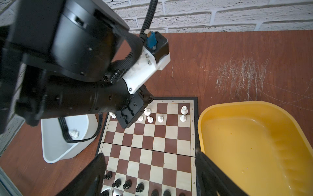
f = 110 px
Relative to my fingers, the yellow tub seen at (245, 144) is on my right.
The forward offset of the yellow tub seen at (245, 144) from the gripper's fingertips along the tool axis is 11.2 centimeters.
